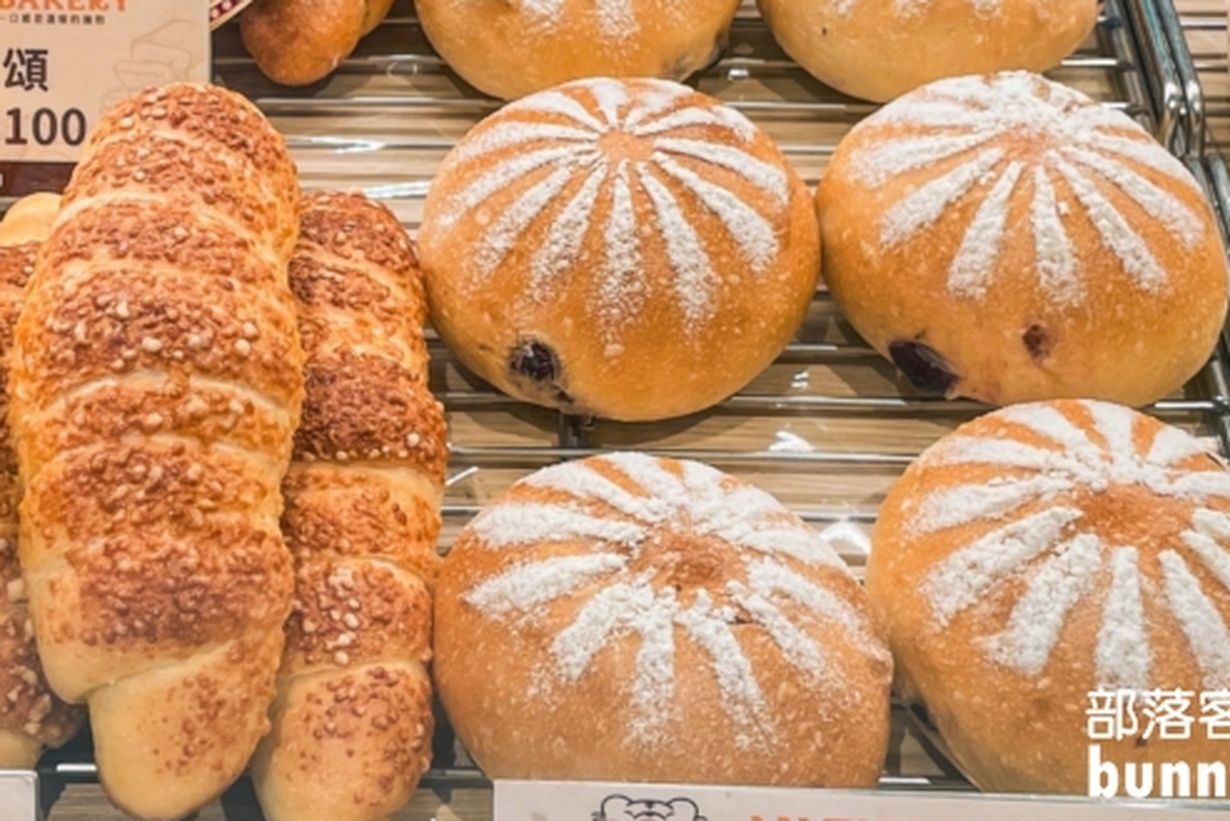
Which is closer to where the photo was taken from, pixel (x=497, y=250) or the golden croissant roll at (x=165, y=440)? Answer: golden croissant roll at (x=165, y=440)
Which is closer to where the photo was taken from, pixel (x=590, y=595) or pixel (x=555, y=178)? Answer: pixel (x=590, y=595)
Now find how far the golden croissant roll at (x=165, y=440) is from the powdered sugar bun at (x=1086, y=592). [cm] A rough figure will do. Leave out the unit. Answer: 18
